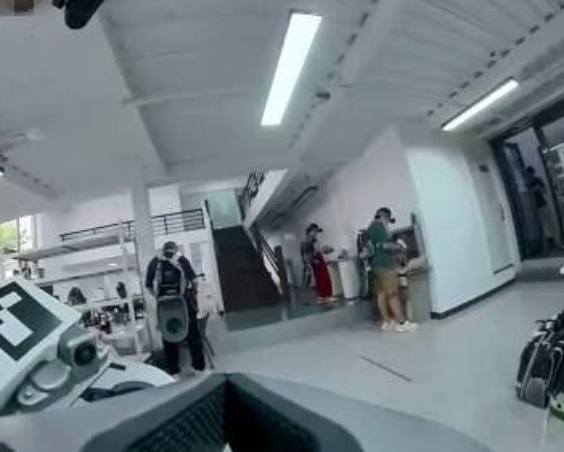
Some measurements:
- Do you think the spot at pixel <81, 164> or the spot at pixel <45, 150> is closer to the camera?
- the spot at pixel <45, 150>
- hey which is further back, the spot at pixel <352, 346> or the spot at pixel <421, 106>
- the spot at pixel <421, 106>
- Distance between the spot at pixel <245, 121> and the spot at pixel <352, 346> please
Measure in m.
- 3.0 metres
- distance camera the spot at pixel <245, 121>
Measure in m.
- 2.8 metres
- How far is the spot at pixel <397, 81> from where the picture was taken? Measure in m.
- 2.7 metres
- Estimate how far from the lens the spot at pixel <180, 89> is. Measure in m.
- 2.0 metres
